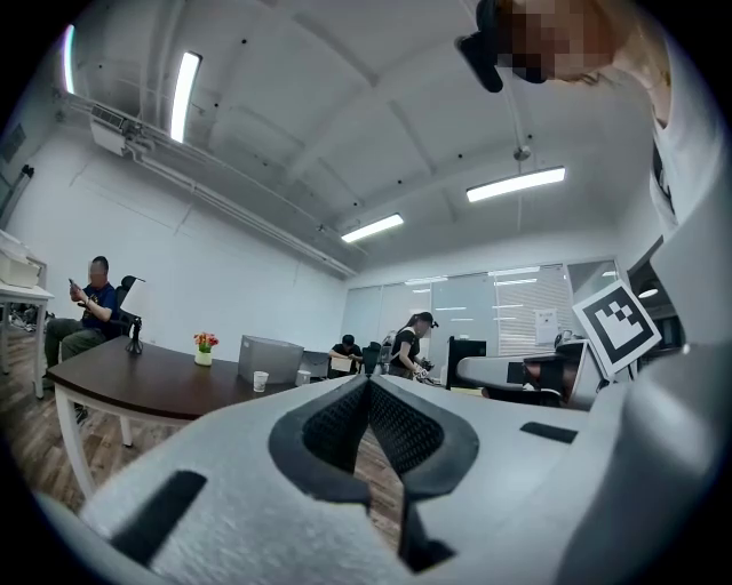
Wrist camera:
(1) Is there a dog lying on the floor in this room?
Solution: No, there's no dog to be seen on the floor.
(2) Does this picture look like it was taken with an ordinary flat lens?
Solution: It doesn't; the strong curving and dark rounded corners suggest a fisheye lens.
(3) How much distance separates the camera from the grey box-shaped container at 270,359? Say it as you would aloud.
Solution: Three feet.
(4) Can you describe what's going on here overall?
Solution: This is a wide fisheye view of an office-like room with white walls, ceiling lights and glass partitions, seen from behind a gripper with dark textured fingers. A dark-topped table holds a lamp, a small pot of flowers, a grey box and a cup. Several people are around the room, including one sitting at the left with a phone and one leaning in close at the upper right.
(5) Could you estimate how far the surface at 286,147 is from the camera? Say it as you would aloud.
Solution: Seven feet.
